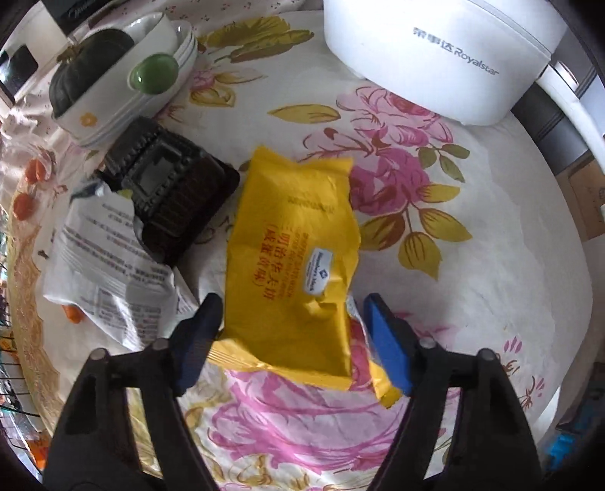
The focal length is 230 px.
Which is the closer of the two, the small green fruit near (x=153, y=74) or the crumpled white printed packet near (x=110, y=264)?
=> The crumpled white printed packet.
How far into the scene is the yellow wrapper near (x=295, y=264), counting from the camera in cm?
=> ~10.9 centimeters.
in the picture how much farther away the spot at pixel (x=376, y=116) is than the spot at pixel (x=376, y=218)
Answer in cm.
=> ~2.0 centimeters.
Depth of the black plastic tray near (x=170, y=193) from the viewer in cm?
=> ~10.1 centimeters.
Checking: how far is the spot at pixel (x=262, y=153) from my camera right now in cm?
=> ~12.8 centimeters.
